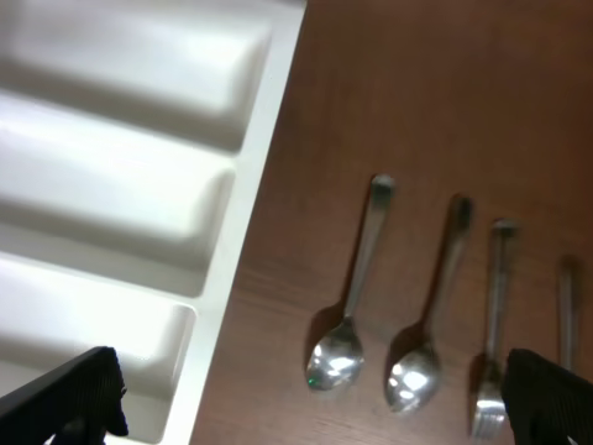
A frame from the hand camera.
### If the wrist rolled 180 degrees so the camera is upside down, would the metal fork at (491,409) show up to the right or left of the spoon at (337,356)?
A. right B. left
B

### If the image were wrongly displayed as its mirror image, which way would one look from the metal fork at (491,409) to find the spoon at (337,356), right or left?
A. right B. left
A

